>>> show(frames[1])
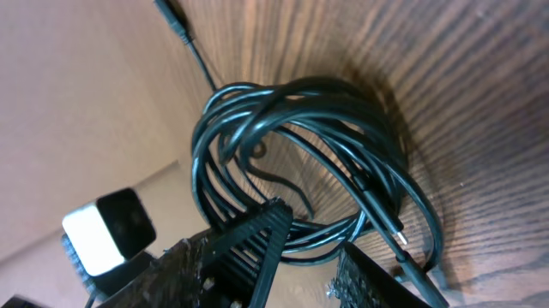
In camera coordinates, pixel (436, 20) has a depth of 3 inches.
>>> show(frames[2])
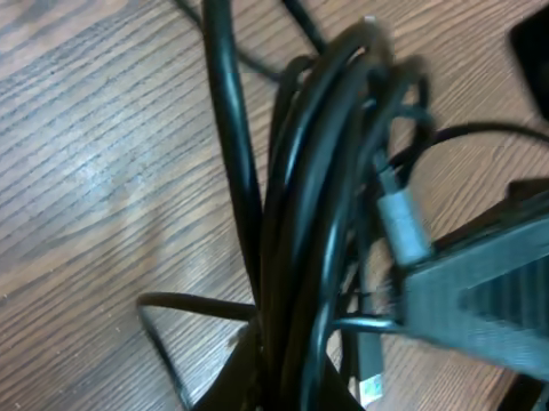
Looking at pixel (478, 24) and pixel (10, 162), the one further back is pixel (478, 24).
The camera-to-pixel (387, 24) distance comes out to 13 inches.
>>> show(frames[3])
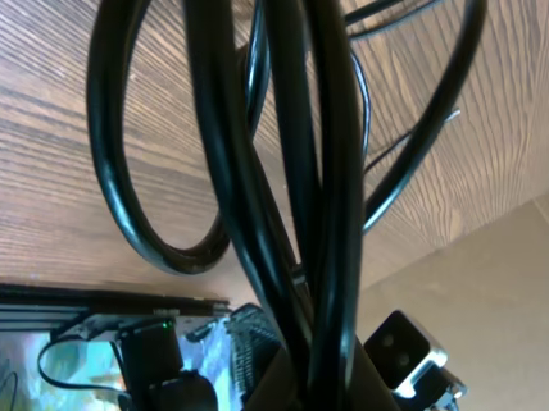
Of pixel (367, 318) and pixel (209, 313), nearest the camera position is pixel (209, 313).
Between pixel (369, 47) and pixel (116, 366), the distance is 17 inches.
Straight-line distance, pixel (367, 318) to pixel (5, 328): 28 inches.
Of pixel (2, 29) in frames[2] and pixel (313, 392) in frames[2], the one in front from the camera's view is pixel (313, 392) in frames[2].
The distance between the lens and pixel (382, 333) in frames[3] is 11 inches.
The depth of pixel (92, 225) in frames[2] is 9 inches.
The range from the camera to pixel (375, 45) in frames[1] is 4 inches.
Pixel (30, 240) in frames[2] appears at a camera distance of 8 inches.
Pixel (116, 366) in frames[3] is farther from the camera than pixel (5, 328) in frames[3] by 4 inches.
